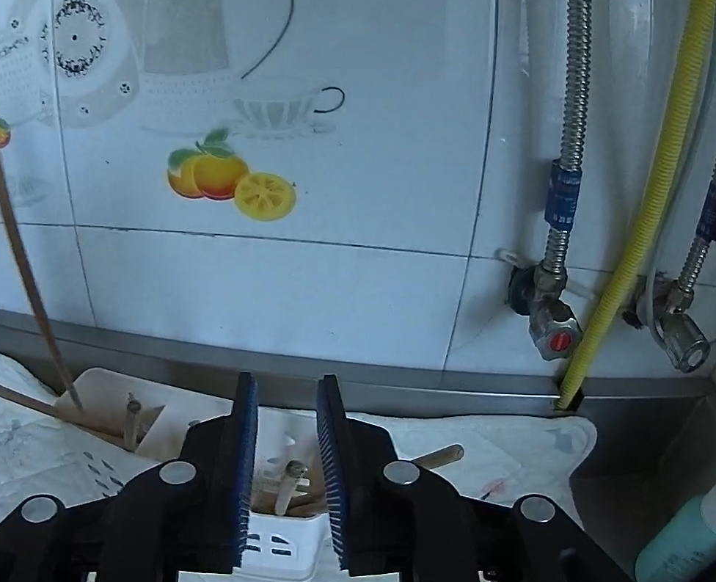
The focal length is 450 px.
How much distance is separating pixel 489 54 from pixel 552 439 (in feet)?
1.05

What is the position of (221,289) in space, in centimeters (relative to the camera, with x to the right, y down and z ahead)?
(-11.2, -0.1, 36.2)

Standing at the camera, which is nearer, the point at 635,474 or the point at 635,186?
the point at 635,186

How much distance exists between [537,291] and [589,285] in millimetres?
71

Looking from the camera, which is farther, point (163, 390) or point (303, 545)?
point (163, 390)

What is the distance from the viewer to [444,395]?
1.233 feet

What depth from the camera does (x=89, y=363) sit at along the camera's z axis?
38.3 cm

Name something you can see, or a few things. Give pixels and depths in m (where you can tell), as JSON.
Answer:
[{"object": "yellow hose", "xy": [672, 128]}, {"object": "teal bottle", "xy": [687, 539]}, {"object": "holder", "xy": [283, 543], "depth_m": 0.277}]

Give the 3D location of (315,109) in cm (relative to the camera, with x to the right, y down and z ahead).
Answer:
(-2.6, -12.3, 28.9)

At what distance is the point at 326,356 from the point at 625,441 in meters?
0.33

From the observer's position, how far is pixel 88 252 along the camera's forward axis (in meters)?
0.35

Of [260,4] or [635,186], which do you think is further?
[635,186]

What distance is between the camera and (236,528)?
6.6 cm

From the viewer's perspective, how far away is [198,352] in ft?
1.26

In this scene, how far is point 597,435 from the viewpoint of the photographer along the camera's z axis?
0.39 m

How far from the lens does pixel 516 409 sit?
0.38 metres

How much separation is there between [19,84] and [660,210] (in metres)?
0.51

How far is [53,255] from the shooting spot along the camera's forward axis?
0.35 m
